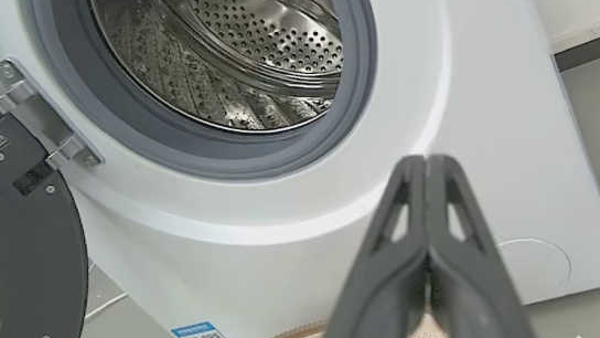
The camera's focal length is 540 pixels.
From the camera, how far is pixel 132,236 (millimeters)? 719 mm.
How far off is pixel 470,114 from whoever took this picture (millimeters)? 498 mm.
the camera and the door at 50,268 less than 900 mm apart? Yes.
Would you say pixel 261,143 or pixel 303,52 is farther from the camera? Pixel 303,52.
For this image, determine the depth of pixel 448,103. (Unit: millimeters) 496 mm.
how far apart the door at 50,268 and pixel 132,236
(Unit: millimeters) 109 mm.
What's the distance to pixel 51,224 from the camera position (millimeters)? 631 mm.
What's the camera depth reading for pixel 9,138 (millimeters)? 611 mm.
